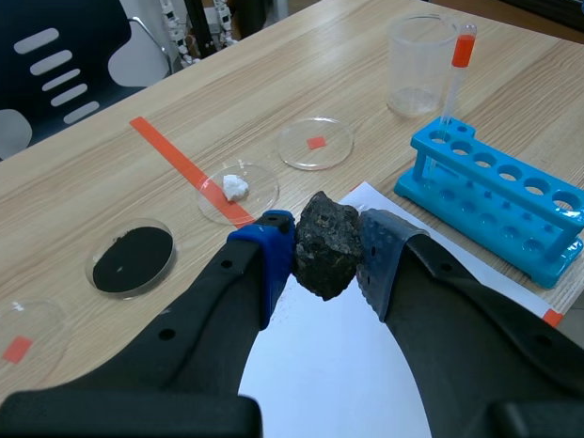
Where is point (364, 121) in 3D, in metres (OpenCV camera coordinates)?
(0.093, -0.125, 0.478)

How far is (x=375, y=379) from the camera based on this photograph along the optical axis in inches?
10.91

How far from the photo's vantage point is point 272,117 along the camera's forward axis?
0.505 meters

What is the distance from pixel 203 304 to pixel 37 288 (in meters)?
0.373

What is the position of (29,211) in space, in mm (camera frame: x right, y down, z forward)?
(-315, -8, 440)

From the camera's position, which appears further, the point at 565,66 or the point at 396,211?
the point at 565,66

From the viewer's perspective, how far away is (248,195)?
1.363 feet

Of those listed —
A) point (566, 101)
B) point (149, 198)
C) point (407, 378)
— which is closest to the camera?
point (407, 378)

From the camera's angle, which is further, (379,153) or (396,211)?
(379,153)

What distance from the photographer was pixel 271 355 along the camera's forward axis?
0.976 ft

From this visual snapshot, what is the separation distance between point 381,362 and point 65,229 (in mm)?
365

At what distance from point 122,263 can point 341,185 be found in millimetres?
244

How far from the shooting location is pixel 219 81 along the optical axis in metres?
0.581

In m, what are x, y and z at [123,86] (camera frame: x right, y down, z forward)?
(-0.558, -0.441, 1.228)

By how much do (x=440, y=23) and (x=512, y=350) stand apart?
18.58 inches

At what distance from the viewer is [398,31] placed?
0.445m

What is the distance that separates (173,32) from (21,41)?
51.7 cm

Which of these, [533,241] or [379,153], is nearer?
[533,241]

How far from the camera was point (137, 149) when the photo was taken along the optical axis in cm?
49.4

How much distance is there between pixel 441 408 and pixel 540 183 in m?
0.268

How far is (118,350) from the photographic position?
31.6cm

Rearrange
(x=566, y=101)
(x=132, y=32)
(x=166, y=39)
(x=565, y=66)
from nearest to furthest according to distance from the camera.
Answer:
(x=566, y=101) → (x=565, y=66) → (x=132, y=32) → (x=166, y=39)

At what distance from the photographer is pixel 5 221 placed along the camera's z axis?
17.10 inches
